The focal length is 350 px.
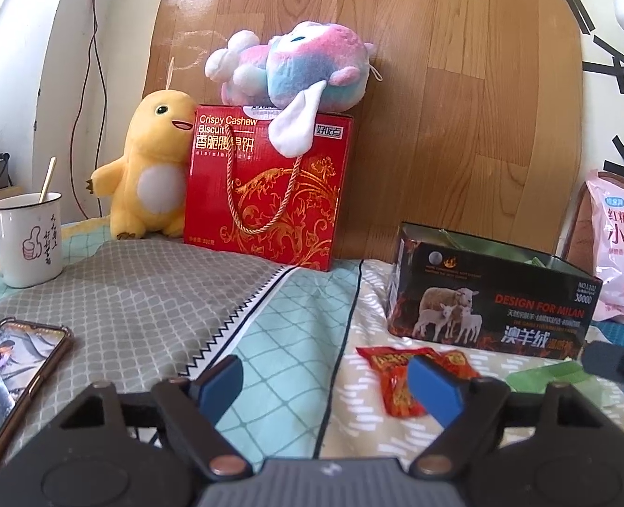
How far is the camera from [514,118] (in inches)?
16.92

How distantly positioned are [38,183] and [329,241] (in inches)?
22.11

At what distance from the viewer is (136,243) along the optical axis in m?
0.41

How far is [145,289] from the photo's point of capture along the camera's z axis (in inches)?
11.73

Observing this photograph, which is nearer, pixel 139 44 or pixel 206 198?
pixel 206 198

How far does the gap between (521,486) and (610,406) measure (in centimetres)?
26.2

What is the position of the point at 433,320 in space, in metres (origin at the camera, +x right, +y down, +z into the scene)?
(0.101, 0.056, 0.277)

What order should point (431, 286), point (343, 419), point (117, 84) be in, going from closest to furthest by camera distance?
point (343, 419) → point (431, 286) → point (117, 84)

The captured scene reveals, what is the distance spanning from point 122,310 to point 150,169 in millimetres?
246

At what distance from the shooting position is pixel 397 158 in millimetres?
493

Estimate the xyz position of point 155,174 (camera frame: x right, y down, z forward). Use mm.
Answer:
(-213, -110, 434)

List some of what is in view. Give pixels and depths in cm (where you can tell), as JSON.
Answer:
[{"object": "green packet", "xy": [557, 377]}, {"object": "white mug", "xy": [27, 241]}, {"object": "patterned bedcover", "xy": [144, 295], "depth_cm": 28.5}, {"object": "wooden board", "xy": [463, 112], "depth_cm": 44.9}, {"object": "red snack packet", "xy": [394, 385], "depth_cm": 20.5}, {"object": "red biscuit carton", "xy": [266, 201], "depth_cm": 43.6}]

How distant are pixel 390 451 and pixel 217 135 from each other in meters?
0.41

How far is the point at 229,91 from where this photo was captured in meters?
0.43

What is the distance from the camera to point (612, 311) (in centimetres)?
36.0

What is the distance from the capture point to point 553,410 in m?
0.07

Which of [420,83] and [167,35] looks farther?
[167,35]

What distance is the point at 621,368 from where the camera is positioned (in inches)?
4.42
